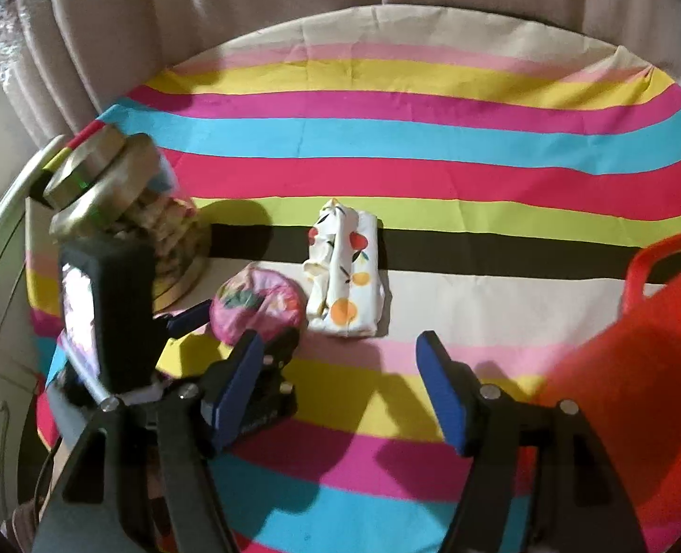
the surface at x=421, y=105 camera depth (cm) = 31.7
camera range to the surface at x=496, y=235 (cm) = 23.0
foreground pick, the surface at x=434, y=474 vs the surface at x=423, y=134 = surface at x=434, y=474
